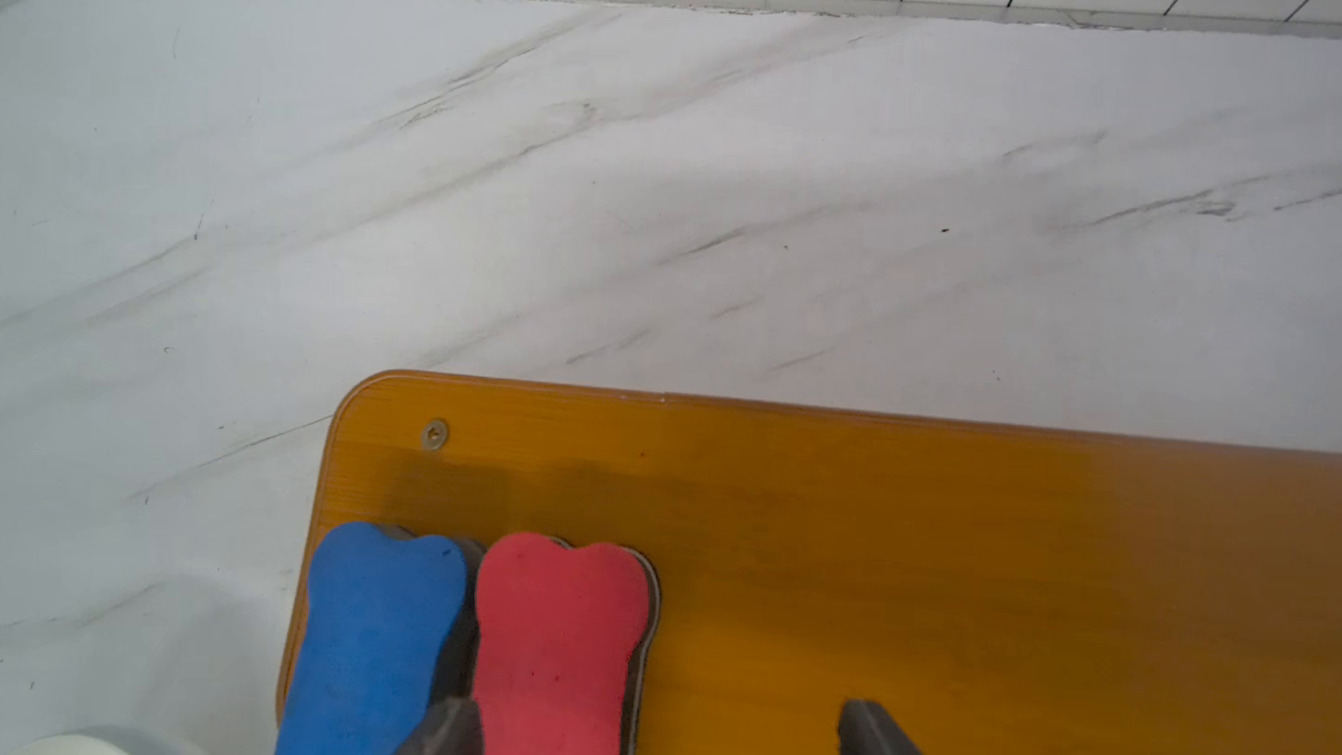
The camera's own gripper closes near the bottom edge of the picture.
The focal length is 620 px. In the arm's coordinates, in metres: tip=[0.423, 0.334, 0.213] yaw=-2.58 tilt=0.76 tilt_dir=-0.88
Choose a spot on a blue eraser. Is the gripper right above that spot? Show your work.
Blue eraser: at (359, 670)
Going straight down, the gripper lands at: (686, 682)
Offset right in the image ≈ -0.070 m
Offset up in the image ≈ 0.004 m
Image right, in the arm's axes = (cos(yaw), sin(yaw)) = (cos(-2.58), sin(-2.58)) = (-0.846, -0.533)
Image up, in the arm's axes = (-sin(yaw), cos(yaw)) = (0.533, -0.846)
Move = offset right × image right + offset up × image up = -0.070 × (-0.846, -0.533) + 0.004 × (0.533, -0.846) = (0.061, 0.034) m
New position = tip + move = (0.423, 0.334) + (0.061, 0.034) = (0.484, 0.368) m
Length of the move = √(0.061² + 0.034²) = 0.070 m
Lined up (within 0.02 m)? 0.070 ≥ 0.02, so no
